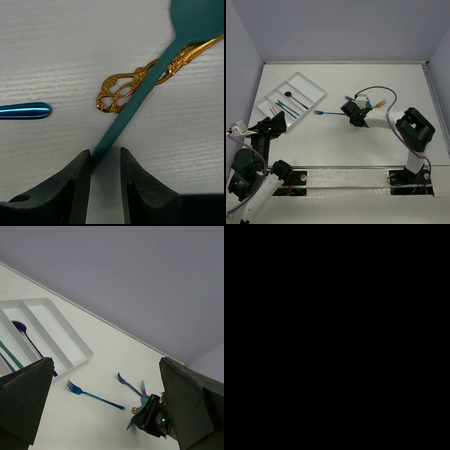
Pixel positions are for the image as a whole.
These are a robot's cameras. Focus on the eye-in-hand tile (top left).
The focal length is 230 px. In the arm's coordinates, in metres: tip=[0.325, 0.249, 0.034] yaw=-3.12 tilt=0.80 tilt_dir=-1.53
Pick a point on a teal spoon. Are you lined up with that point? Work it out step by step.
Teal spoon: at (209, 7)
Spot straight below the gripper: (106, 153)
Gap right in the picture ≈ 0.066 m
Gap up in the picture ≈ 0.093 m
Picture right, in the arm's axes = (cos(yaw), sin(yaw)) = (cos(-3.12), sin(-3.12)) = (-1.000, -0.022)
Picture up, in the arm's axes = (-sin(yaw), cos(yaw)) = (0.022, -1.000)
Move = gap right × picture right + gap up × picture up = 0.066 × (-1.000, -0.022) + 0.093 × (0.022, -1.000) = (-0.064, -0.094) m
New position = tip + move = (0.325, 0.249) + (-0.064, -0.094) = (0.261, 0.155) m
Distance to move = √((-0.064)² + (-0.094)²) = 0.114 m
Lined up (within 0.02 m)? 0.114 ≥ 0.02, so no
